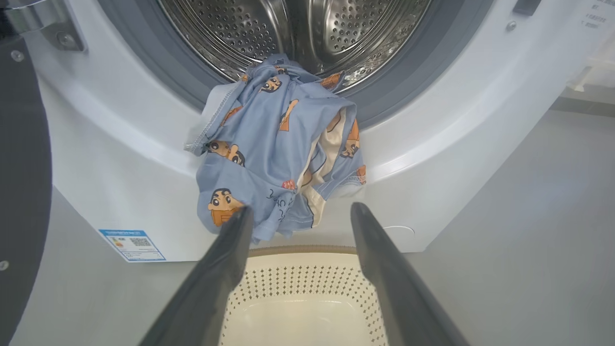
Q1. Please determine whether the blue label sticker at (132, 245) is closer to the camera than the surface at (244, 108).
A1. no

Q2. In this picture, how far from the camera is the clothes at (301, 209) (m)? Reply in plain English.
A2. The clothes at (301, 209) lies at roughly 0.235 m from the camera.

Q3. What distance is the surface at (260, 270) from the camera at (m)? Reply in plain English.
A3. From the viewpoint of this photo, the surface at (260, 270) is 0.356 m away.

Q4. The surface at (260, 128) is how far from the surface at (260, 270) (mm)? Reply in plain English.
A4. The surface at (260, 128) lies at a distance from the surface at (260, 270) of about 227 mm.

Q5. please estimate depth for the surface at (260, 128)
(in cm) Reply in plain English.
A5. In this image, the depth of the surface at (260, 128) is roughly 22.2 cm.

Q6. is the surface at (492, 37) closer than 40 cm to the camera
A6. yes

